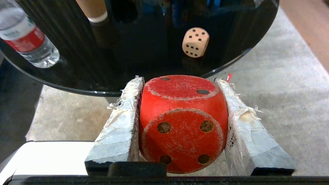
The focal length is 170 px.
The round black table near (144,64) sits 40 centimetres from the camera.
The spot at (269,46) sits 96 centimetres from the camera.
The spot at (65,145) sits 50 centimetres from the camera.
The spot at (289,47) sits 95 centimetres from the camera.
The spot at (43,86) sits 91 centimetres from the camera.
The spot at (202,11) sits 48 centimetres from the camera.
